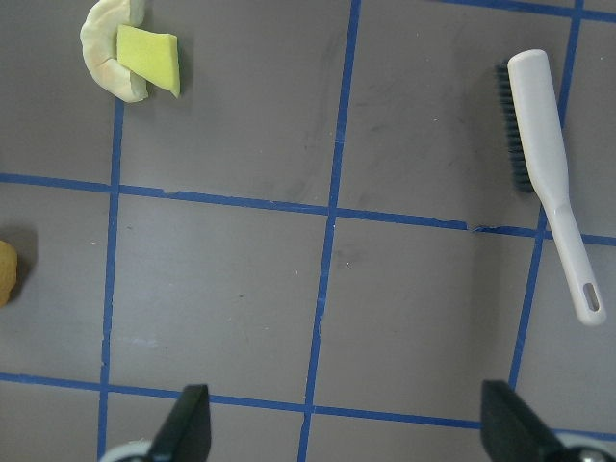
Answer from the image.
distance from camera to pixel (x=131, y=228)?

Pixel (x=131, y=228) sits about 50.2 centimeters away.

Report the point-to-point distance between pixel (x=189, y=246) and pixel (x=131, y=228).

About 6.8 centimeters, straight-line.

20 centimeters: is pixel (x=23, y=201) farther than that from the camera? True or false?

true

Where along the depth axis is pixel (x=164, y=320), counting from the camera?

I'd say 51.7 centimeters.

